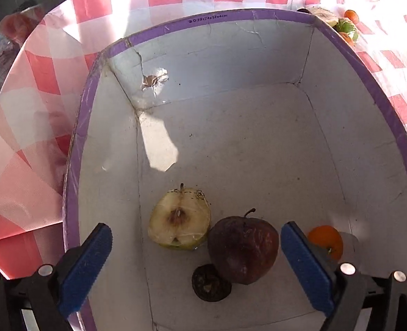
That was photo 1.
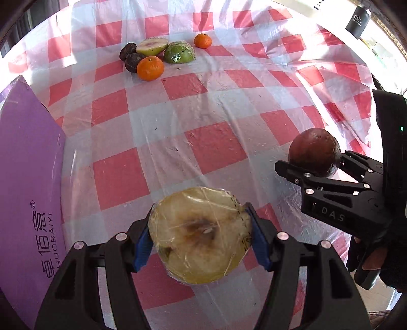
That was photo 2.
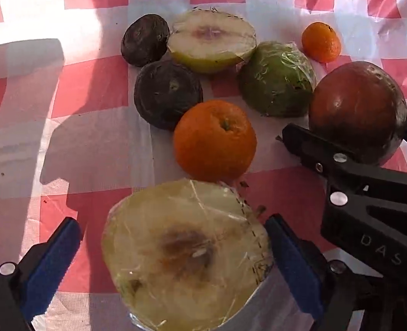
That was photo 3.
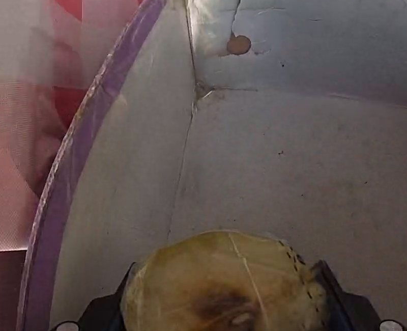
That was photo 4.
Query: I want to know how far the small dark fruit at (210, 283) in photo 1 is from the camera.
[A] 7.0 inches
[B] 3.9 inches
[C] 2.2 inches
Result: A
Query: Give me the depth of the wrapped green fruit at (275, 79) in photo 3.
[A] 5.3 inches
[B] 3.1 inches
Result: A
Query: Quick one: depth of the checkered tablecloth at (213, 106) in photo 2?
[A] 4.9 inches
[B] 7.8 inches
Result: B
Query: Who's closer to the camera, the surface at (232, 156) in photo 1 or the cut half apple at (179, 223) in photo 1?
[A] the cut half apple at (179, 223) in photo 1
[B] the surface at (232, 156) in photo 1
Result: A
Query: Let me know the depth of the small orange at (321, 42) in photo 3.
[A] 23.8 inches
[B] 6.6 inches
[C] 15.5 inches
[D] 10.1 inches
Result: B
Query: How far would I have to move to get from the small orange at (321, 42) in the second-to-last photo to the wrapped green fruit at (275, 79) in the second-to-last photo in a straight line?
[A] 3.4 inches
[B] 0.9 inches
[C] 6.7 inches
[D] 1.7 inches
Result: A
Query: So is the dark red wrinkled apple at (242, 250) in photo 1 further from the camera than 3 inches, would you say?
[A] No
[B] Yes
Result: B
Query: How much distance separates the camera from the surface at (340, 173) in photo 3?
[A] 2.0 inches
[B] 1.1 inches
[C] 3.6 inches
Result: C
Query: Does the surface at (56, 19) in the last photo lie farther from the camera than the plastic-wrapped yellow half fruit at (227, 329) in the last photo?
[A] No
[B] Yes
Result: B
